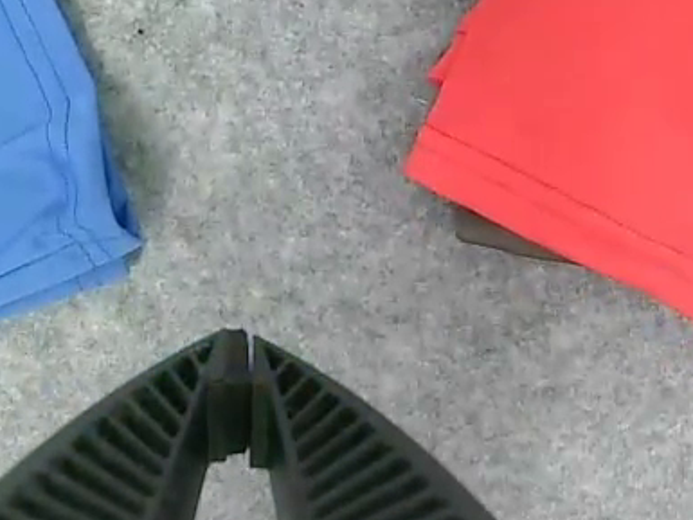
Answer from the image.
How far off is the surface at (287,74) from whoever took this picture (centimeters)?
~28.1 centimeters
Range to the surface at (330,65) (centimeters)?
~28.2 centimeters
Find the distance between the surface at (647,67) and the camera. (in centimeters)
~25.6 centimeters
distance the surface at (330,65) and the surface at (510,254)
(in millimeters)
~93 millimeters
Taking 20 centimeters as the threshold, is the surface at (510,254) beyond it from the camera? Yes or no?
Yes
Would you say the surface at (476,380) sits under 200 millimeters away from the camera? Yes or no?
No
